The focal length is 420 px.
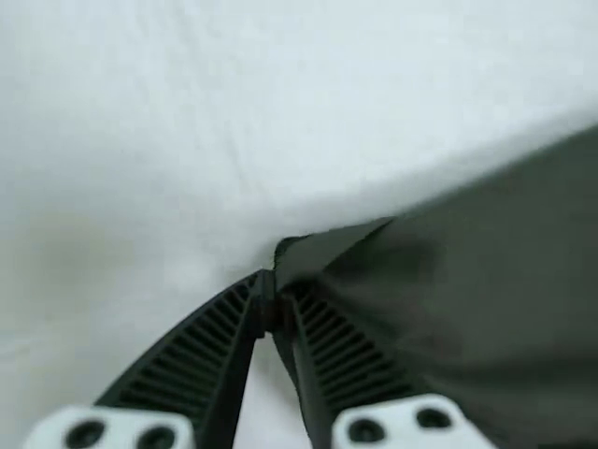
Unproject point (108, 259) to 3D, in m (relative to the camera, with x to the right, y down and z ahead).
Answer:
(-0.062, 0.011, 0.138)

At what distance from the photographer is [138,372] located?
0.089m

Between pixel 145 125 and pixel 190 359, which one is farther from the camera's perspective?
pixel 145 125

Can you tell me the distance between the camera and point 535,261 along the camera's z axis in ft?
0.444

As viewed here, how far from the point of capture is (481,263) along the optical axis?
136 millimetres

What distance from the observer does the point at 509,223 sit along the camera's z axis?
5.12 inches

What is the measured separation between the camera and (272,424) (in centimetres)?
17.3

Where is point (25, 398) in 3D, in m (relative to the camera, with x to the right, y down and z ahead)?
(-0.108, 0.069, 0.166)

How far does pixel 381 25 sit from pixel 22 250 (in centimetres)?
12.8

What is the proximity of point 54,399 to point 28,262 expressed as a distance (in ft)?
0.208

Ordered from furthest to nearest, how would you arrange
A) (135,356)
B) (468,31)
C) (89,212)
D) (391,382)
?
(135,356) → (89,212) → (468,31) → (391,382)

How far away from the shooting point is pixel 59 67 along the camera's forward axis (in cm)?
11.3

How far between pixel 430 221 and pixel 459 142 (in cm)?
2.5

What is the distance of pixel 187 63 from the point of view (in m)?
0.113

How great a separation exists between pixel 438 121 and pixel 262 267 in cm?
7.1

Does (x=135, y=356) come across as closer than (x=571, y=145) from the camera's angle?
No

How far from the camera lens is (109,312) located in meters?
0.148

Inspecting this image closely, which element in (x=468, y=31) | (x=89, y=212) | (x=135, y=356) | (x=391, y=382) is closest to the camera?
(x=391, y=382)

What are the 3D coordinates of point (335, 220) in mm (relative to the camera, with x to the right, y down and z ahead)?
(12, -1, 133)

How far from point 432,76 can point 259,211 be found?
0.206 ft

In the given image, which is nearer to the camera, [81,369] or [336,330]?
[336,330]

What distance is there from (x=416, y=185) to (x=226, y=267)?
0.066 metres

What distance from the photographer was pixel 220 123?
12.0 cm
